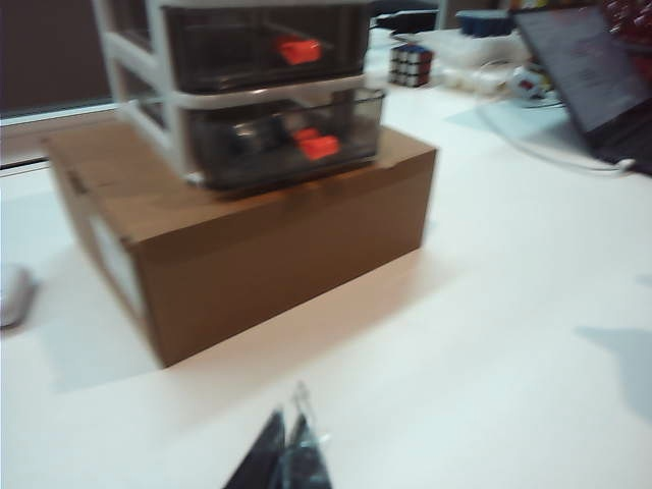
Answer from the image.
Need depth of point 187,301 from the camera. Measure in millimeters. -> 269 mm
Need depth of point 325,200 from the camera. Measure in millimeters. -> 305 mm
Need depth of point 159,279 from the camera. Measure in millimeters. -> 249 mm
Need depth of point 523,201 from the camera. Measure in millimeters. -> 484 mm
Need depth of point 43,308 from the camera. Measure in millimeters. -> 319 mm
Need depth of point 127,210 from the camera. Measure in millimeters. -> 254 mm
